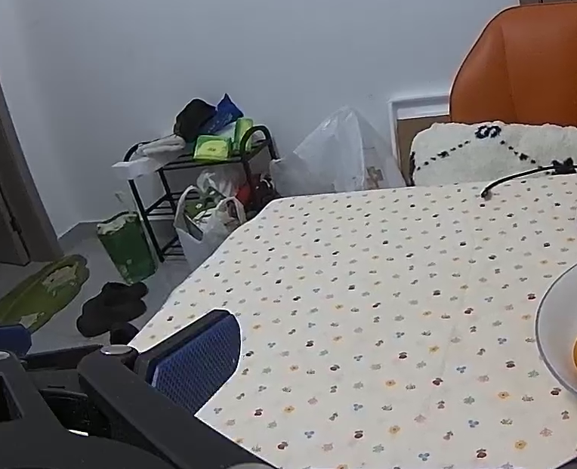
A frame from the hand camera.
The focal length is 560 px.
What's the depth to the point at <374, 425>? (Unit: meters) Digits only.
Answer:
0.4
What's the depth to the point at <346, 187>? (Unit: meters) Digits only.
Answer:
1.8
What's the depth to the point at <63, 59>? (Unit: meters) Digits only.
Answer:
2.5
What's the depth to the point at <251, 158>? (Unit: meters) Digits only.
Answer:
2.1
